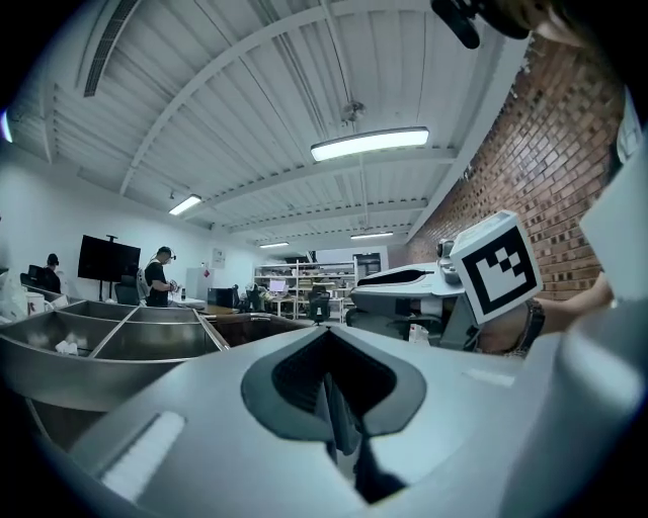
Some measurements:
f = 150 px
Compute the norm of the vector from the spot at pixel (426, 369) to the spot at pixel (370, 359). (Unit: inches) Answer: about 1.1 in
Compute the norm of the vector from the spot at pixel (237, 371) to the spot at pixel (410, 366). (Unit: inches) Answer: about 3.0 in
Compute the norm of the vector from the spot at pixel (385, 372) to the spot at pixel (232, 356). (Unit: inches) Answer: about 2.9 in
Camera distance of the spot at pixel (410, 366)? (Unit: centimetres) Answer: about 5.4 cm
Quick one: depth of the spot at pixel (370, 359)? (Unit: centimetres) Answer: about 6.6 cm
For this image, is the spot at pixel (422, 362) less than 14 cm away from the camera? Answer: yes
